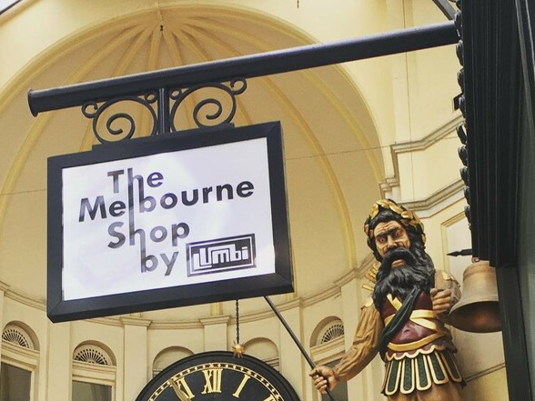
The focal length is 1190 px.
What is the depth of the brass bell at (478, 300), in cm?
606.6
